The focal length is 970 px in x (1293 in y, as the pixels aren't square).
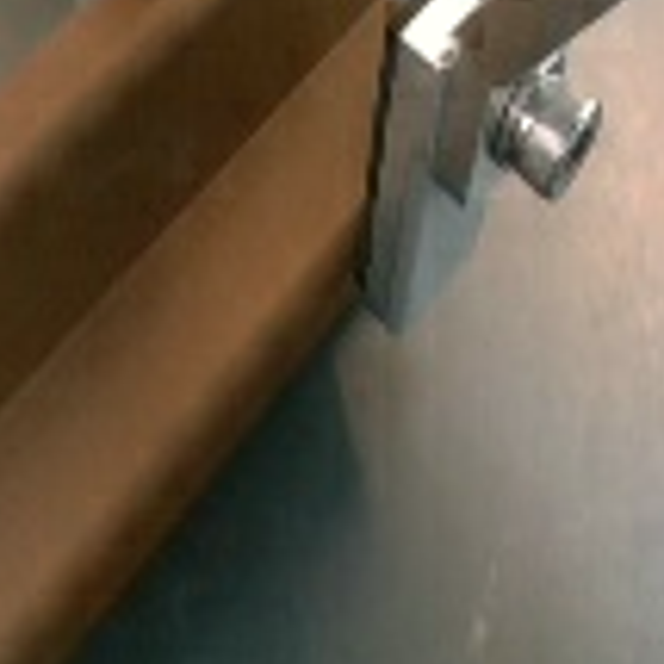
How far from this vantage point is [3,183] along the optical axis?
0.124 m

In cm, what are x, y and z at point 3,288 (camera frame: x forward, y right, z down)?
(12.5, -4.4, -0.4)

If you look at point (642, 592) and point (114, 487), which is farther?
point (642, 592)

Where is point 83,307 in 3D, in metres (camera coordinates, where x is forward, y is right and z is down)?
(0.136, -0.036, -0.003)

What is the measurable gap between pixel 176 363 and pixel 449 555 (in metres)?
0.047

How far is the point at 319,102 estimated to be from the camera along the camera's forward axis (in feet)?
0.521

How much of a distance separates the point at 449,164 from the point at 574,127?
0.015 metres

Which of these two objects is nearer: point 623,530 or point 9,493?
point 9,493

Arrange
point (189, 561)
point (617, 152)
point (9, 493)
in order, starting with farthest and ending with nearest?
point (617, 152) → point (189, 561) → point (9, 493)

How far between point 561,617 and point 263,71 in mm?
76

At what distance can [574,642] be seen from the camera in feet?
0.470

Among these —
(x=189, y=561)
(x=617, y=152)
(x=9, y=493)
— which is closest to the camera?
(x=9, y=493)

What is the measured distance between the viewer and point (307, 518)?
149 millimetres

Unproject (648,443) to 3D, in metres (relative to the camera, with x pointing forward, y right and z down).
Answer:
(0.158, 0.049, 0.013)

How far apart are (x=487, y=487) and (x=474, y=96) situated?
0.182ft

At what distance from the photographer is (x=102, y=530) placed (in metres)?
0.123

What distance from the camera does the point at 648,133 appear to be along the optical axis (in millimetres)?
188

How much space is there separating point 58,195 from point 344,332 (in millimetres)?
54

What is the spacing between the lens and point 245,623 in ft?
0.463

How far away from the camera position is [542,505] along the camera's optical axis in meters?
0.153

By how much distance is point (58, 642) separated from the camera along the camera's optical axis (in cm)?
12.2

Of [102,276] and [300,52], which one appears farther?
[300,52]

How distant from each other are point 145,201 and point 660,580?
0.283 feet
